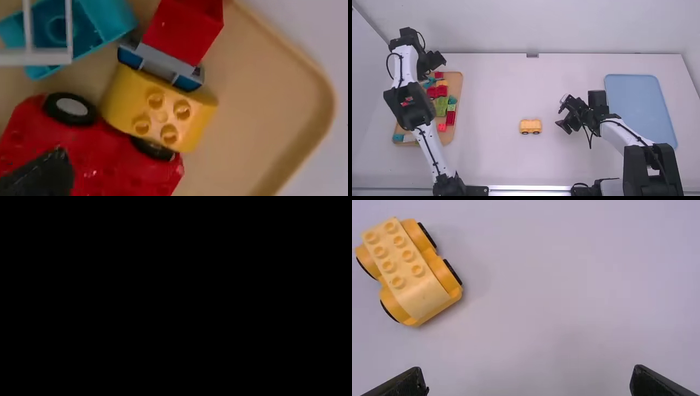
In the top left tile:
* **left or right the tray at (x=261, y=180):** Right.
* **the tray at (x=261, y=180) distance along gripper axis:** 78 mm.
